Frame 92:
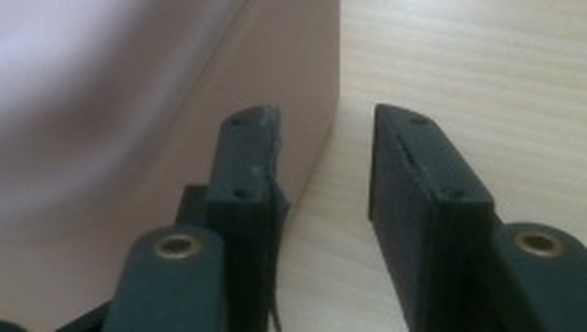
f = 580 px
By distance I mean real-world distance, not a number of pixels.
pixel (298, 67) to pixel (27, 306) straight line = 12 centimetres
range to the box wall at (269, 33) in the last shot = 16 centimetres
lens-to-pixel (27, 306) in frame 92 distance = 19 centimetres
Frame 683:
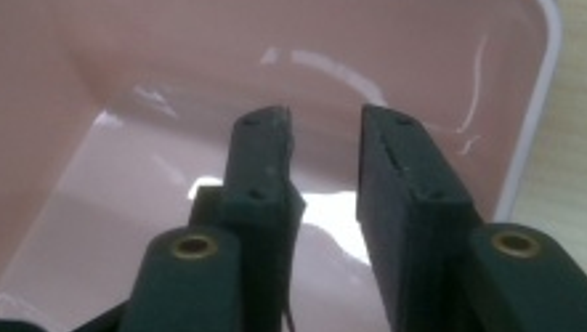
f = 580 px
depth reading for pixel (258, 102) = 28 centimetres
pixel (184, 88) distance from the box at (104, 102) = 5 centimetres
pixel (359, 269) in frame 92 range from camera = 22 centimetres
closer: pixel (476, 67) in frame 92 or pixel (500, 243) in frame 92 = pixel (500, 243) in frame 92
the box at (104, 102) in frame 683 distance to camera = 31 centimetres
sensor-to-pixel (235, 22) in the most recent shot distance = 23 centimetres
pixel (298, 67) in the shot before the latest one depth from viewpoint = 19 centimetres
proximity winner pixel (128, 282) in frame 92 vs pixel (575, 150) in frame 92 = pixel (128, 282) in frame 92
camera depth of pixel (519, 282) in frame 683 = 6 centimetres
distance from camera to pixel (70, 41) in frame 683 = 27 centimetres
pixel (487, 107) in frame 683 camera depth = 20 centimetres
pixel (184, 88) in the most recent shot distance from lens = 30 centimetres
